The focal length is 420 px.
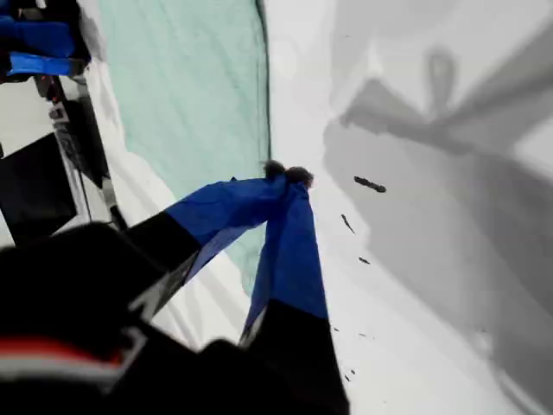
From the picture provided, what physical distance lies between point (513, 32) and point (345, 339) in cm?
14.0

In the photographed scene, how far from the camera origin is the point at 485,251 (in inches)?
4.62

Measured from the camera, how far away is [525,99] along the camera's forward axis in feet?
0.319

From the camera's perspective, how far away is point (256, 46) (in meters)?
0.187

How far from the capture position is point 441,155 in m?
0.121

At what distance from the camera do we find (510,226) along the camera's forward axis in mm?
109

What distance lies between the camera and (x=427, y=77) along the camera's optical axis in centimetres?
11.8

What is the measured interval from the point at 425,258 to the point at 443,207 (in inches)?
0.80

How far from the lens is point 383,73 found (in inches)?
5.15

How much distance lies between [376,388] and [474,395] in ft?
0.179

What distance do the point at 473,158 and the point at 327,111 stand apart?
61 mm

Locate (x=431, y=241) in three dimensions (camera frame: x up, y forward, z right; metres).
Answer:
(-0.011, 0.133, 0.049)

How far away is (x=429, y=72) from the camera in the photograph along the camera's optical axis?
0.383 ft

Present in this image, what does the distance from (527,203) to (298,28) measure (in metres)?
0.101

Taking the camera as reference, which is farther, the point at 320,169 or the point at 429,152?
the point at 320,169

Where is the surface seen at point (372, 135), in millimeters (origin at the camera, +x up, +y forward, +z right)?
(24, 142, 33)

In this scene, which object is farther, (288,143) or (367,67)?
(288,143)

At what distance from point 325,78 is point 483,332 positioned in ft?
0.323

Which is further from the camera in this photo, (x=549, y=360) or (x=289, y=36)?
(x=289, y=36)

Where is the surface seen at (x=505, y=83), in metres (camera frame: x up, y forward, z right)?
(0.029, 0.100, 0.054)

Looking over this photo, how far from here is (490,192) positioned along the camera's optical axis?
0.111 meters
